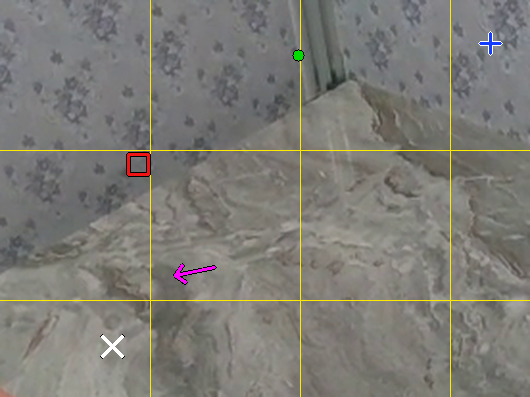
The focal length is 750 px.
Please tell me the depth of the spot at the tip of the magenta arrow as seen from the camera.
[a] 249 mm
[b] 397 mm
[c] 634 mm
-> [c] 634 mm
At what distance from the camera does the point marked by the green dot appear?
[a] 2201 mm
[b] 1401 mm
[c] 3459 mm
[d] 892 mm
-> [d] 892 mm
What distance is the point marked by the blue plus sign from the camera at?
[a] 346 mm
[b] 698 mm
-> [b] 698 mm
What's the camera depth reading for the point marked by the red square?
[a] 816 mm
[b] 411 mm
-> [a] 816 mm
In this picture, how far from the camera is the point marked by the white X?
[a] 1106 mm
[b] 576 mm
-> [b] 576 mm
